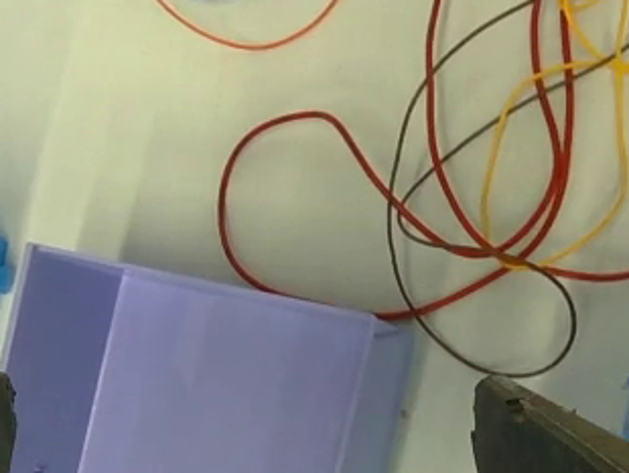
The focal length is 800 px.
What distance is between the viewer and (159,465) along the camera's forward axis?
15.25 inches

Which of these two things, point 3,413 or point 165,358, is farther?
point 165,358

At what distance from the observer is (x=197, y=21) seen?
43.2 centimetres

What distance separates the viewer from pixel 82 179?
1.443 feet

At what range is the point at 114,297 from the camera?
410 millimetres

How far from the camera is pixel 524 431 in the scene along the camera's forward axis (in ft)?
0.405

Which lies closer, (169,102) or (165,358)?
(165,358)

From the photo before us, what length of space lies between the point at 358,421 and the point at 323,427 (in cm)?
7.3

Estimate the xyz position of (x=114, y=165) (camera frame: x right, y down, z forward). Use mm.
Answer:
(-110, -39, 434)

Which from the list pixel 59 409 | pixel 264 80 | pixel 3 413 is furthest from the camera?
pixel 264 80

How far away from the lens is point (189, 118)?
422 millimetres

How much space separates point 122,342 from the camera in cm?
40.7

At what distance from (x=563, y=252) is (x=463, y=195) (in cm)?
5.0

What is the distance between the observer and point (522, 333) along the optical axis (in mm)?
345

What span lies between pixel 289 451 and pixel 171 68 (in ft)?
0.699

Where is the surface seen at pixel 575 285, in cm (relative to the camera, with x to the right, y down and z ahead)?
(10.9, 2.1, 34.2)

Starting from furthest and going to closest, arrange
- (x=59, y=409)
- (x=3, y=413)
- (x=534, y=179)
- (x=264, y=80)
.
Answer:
(x=264, y=80) → (x=59, y=409) → (x=534, y=179) → (x=3, y=413)

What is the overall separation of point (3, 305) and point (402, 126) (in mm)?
245

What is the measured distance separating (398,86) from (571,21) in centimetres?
7.9

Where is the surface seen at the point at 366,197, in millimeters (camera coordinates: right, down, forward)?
(24, -17, 381)

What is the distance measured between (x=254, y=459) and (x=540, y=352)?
0.140m

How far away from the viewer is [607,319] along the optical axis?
33.5 cm
